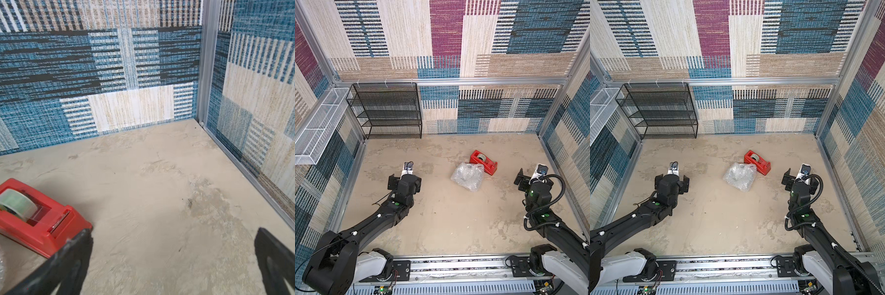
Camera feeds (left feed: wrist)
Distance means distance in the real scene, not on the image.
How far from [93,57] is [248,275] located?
0.527 meters

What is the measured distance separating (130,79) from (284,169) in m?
0.443

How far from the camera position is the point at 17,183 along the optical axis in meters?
0.311

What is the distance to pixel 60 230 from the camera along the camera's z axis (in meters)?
0.248

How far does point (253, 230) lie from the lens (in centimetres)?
25.8

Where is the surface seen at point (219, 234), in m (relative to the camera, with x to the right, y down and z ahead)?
(0.121, 0.136, 0.262)

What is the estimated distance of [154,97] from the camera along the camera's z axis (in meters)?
0.532

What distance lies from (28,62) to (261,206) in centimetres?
58.8

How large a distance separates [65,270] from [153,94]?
0.495m

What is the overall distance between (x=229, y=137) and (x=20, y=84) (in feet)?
1.841

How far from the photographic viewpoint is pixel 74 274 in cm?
8.8

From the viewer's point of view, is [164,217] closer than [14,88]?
Yes

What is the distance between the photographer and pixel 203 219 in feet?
0.938

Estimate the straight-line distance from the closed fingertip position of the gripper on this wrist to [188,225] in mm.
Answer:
211

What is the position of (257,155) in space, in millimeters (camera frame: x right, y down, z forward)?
(270, 18, 369)

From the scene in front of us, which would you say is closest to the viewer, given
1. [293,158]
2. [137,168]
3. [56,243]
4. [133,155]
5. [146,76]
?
[56,243]

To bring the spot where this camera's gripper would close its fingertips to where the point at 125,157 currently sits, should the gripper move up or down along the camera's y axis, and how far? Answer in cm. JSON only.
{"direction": "up", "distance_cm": 2.8}

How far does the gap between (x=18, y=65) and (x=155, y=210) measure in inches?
17.32

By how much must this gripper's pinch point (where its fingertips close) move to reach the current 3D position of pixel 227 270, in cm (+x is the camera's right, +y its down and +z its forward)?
(10.0, 11.6, 13.0)

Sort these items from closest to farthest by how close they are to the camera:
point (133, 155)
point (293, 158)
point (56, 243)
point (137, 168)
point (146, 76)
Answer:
point (56, 243) < point (293, 158) < point (137, 168) < point (133, 155) < point (146, 76)

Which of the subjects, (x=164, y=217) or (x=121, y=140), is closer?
(x=164, y=217)

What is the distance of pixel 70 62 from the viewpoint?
447 mm

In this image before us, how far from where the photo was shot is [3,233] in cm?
30.5

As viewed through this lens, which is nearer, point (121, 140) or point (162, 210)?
point (162, 210)

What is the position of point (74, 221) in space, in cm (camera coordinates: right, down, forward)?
(-10.4, 10.1, 26.4)

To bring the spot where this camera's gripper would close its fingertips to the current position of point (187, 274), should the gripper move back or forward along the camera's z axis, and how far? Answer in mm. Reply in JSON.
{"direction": "forward", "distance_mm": 136}

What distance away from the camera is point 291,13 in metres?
0.233
